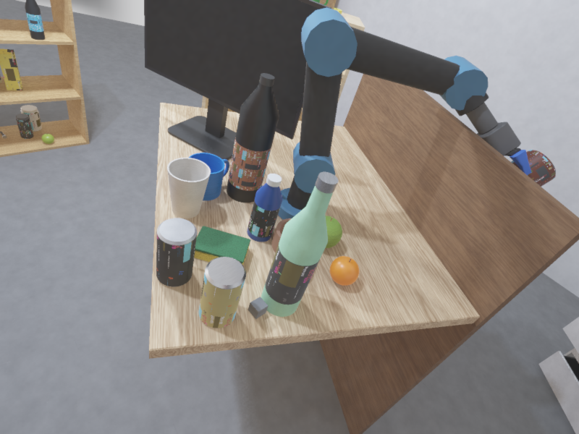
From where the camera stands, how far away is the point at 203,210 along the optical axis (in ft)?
2.704

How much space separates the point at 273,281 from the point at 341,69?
0.406 metres

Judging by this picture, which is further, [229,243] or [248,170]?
[248,170]

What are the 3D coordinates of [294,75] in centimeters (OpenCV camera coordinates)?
(1.3, -35.0, 85.5)

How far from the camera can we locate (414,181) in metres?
1.015

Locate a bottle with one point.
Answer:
(253,142)

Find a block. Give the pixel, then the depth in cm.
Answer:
(258, 307), 63.2 cm

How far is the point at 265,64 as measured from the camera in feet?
2.870

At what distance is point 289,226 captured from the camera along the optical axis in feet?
1.823

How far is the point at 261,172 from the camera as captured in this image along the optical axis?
844mm

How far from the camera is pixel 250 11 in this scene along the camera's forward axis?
826 mm

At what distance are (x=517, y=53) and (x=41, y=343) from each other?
9.678ft

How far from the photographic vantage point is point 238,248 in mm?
722

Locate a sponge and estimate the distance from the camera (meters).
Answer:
(220, 245), 0.715 meters

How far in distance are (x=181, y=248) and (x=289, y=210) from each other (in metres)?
0.337

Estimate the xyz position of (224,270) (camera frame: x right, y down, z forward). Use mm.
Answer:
(-104, 85, 553)

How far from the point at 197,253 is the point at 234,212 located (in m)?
0.180

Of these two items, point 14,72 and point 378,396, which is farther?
point 14,72

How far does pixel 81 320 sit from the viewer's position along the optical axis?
4.530 ft

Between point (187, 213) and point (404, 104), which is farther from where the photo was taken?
point (404, 104)
